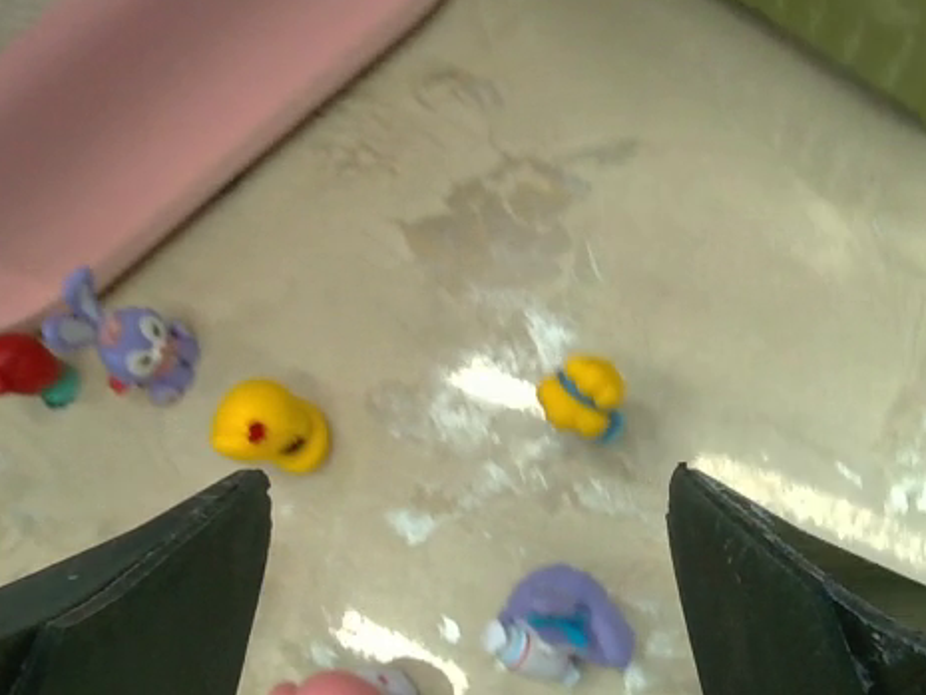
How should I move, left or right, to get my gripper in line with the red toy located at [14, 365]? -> left
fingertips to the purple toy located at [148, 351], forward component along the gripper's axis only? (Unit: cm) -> 16.3
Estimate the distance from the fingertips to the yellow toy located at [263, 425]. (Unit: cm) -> 18.8
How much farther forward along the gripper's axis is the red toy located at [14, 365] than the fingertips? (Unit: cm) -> 17.0
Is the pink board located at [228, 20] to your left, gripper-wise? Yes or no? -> Yes
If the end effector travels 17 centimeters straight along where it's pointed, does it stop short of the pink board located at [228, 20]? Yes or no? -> Yes
